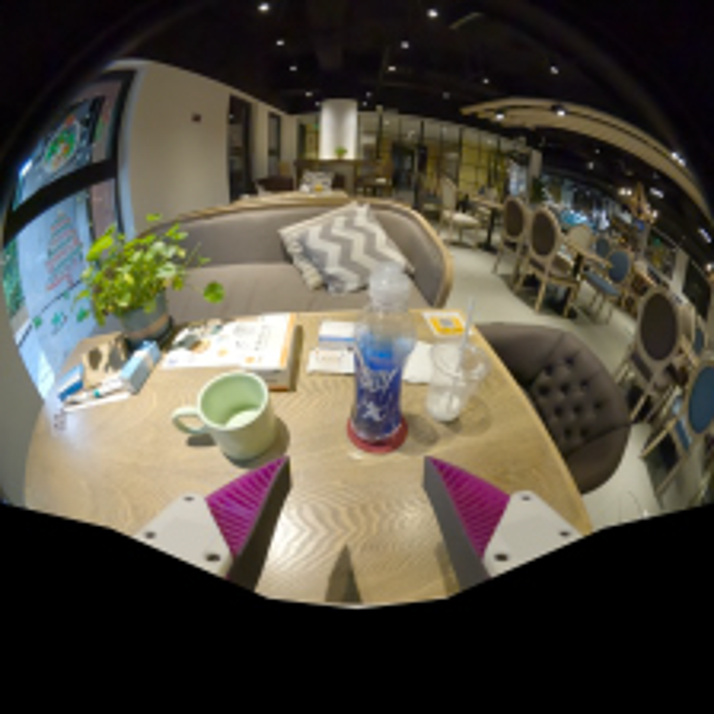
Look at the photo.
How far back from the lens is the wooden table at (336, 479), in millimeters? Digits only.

338

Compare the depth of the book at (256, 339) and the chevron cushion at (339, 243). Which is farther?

chevron cushion

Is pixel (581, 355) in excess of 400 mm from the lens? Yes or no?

Yes

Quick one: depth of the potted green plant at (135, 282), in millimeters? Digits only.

409

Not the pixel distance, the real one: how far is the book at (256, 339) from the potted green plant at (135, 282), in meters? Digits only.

0.304

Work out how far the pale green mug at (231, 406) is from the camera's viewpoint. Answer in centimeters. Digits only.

38.7

